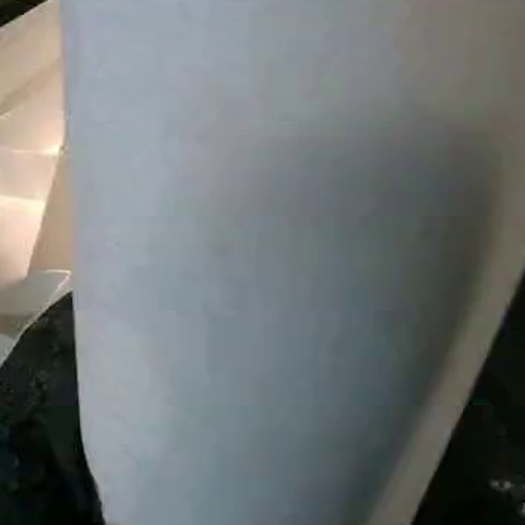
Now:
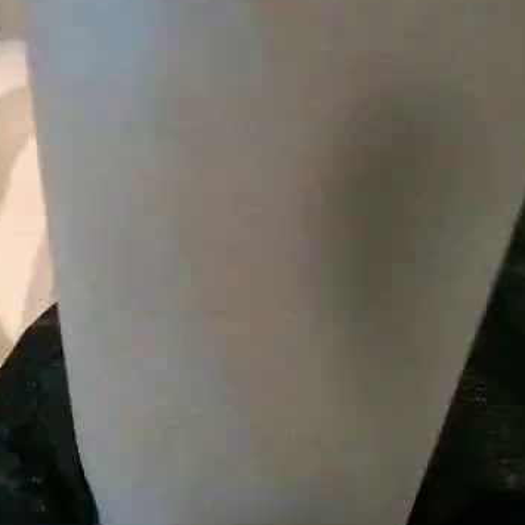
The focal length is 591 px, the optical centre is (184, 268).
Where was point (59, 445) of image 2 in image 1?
on the gripper
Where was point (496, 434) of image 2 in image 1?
on the gripper
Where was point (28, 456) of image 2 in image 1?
on the gripper
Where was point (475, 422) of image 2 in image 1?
on the gripper
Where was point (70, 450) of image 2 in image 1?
on the gripper
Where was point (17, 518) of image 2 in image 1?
on the gripper
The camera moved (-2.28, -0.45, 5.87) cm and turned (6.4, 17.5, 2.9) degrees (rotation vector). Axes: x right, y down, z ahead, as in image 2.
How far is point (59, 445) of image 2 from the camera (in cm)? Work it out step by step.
Same point in image 1: it moves with the camera, so can't triangulate
Estimated depth ≈ 6.9 cm
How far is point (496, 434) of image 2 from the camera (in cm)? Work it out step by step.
Same point in image 1: it moves with the camera, so can't triangulate
Estimated depth ≈ 6.6 cm
